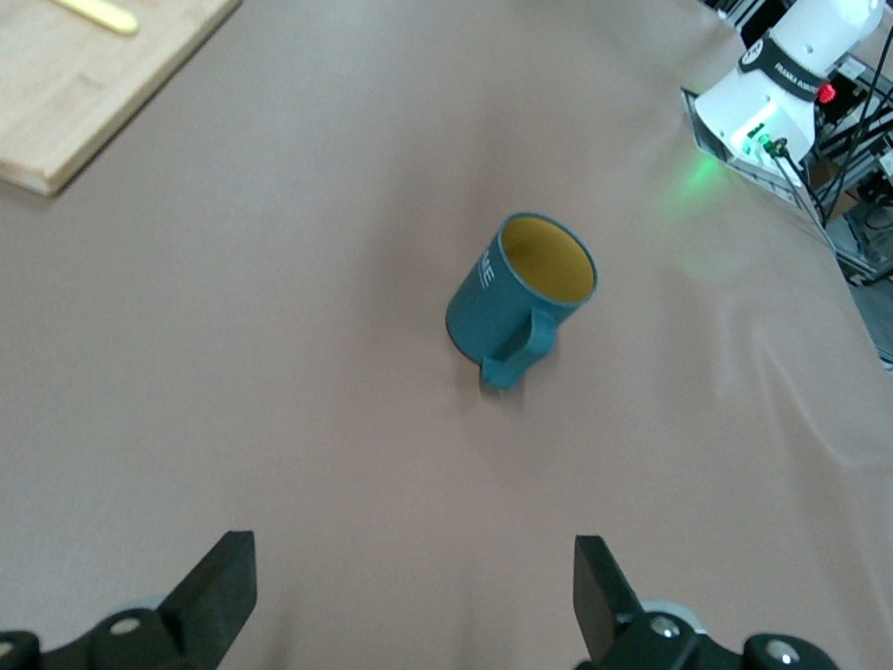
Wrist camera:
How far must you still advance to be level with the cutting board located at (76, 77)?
24.0 cm.
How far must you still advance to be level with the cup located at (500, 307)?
21.0 cm.
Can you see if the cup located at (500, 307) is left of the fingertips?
No.
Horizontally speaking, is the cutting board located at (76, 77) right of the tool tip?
No.
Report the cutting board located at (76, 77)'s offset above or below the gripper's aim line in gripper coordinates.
23.0 cm up.
